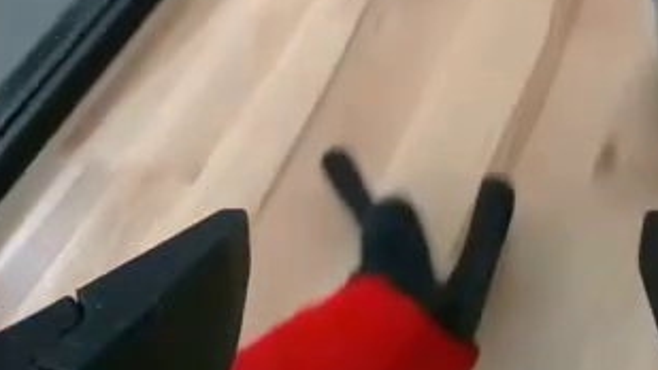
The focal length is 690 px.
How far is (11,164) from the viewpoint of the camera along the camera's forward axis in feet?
1.232

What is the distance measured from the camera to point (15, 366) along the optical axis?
0.064 meters

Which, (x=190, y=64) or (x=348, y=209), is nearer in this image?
(x=348, y=209)

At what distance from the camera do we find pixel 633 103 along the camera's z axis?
310 millimetres

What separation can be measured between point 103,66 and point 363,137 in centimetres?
16.7

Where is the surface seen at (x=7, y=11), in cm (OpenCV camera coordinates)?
(-90.2, -49.2, 197.5)

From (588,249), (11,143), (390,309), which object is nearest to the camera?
(390,309)

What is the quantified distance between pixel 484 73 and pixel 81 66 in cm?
22.5

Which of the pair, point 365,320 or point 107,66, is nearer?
point 365,320

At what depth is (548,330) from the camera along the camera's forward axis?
27.1 centimetres

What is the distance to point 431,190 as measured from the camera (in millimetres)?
316

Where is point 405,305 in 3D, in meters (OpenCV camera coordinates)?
(0.027, 0.041, 0.241)

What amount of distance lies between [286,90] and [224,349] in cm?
27.9

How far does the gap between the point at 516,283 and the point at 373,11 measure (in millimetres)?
177

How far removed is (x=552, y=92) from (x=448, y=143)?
0.057m

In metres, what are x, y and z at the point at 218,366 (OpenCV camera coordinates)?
(-0.015, 0.024, 0.097)

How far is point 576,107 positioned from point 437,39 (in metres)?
0.083

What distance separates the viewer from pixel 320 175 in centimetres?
33.6

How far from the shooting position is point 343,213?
322 mm

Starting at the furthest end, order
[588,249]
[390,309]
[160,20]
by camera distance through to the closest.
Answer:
[160,20], [588,249], [390,309]

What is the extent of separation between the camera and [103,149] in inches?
14.95

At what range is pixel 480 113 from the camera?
0.329 m

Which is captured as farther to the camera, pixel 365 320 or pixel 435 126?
pixel 435 126
